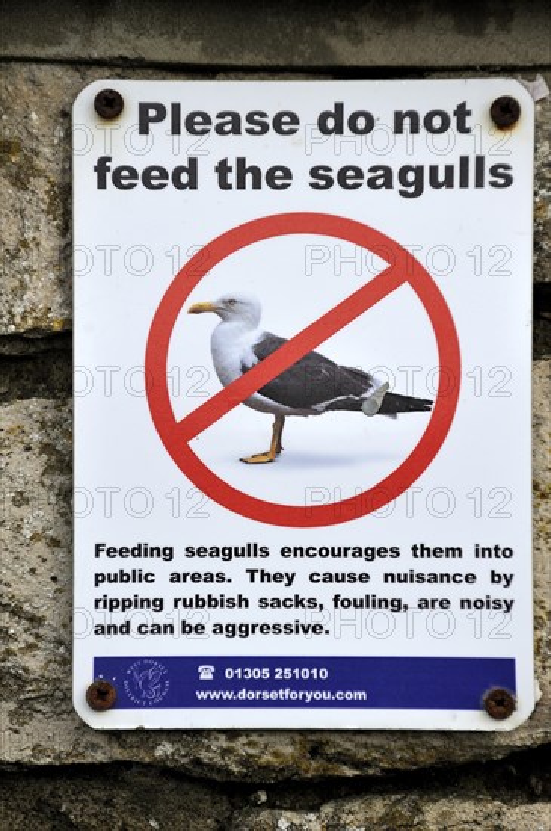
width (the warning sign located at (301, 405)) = 20.5 cm
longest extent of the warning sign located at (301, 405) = 29.2 cm
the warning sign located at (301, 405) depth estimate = 93.4 cm
